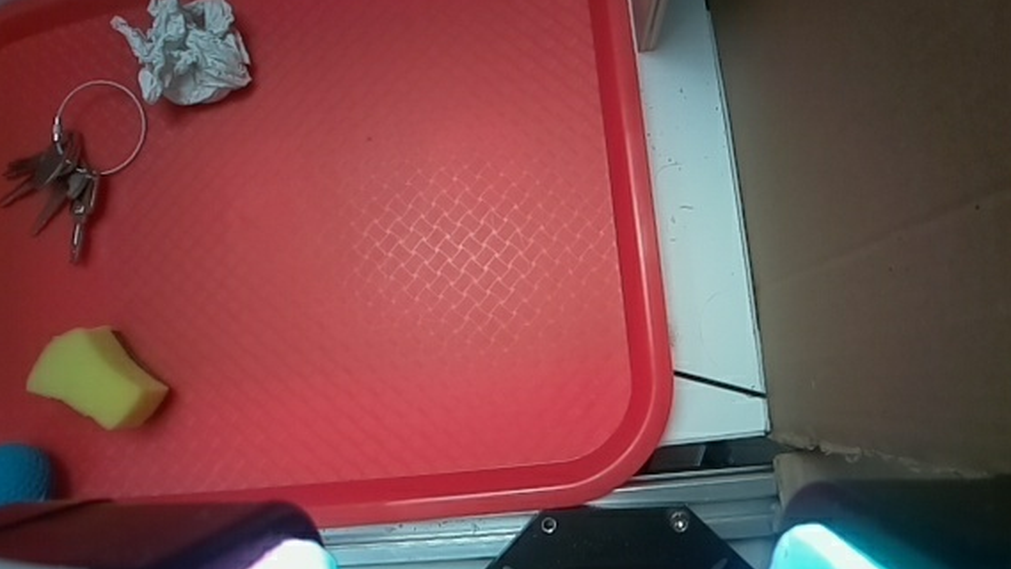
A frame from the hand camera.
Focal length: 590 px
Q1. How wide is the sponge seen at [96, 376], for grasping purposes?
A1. The estimated width of the sponge seen at [96, 376] is 0.044 meters.

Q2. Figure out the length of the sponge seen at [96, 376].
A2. The overall length of the sponge seen at [96, 376] works out to 0.063 meters.

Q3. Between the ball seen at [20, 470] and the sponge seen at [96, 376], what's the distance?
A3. A string stretched from the ball seen at [20, 470] to the sponge seen at [96, 376] would measure 0.081 meters.

